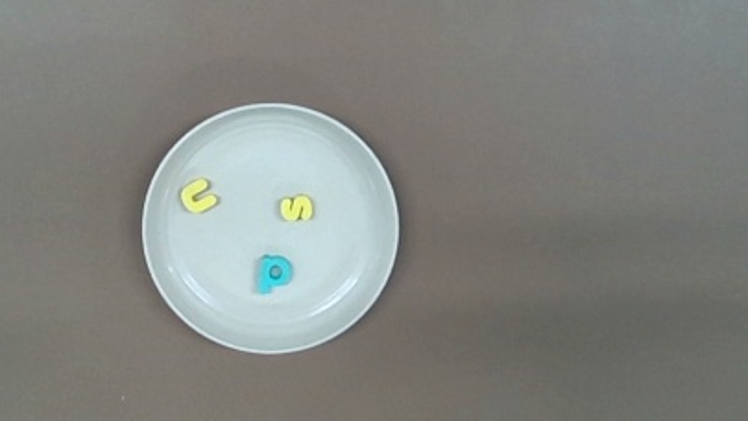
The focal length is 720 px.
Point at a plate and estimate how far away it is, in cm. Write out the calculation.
Location: (270, 222)
Opposite edges: (143, 228), (398, 228)
Span in pixels = 398 − 143 = 255 px
Physical span ≈ 19.8 cm
Depth = focal length × physical span / span in pixels = 720 × 19.8 / 255 = 55.9 cm
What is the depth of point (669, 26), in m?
0.554
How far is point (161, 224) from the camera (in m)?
0.560
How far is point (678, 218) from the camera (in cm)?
57.6
